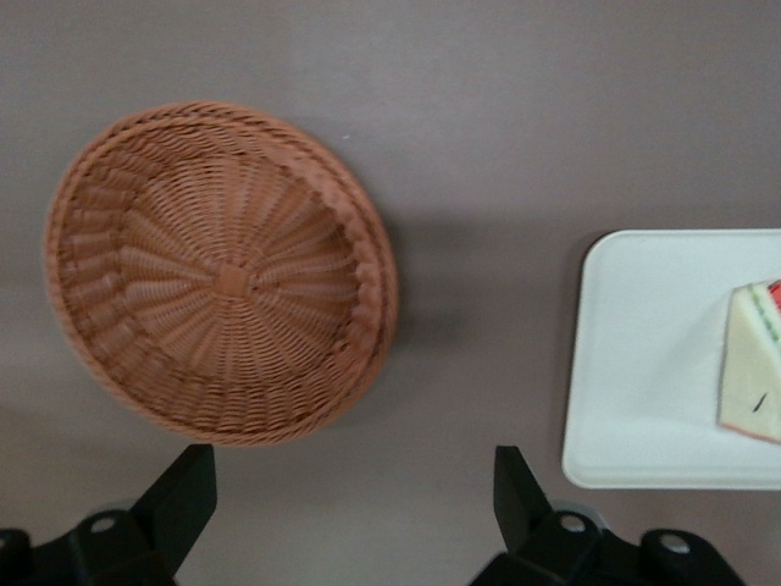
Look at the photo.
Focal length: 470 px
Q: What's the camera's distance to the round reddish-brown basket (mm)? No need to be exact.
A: 431
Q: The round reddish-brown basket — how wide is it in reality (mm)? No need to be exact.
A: 287
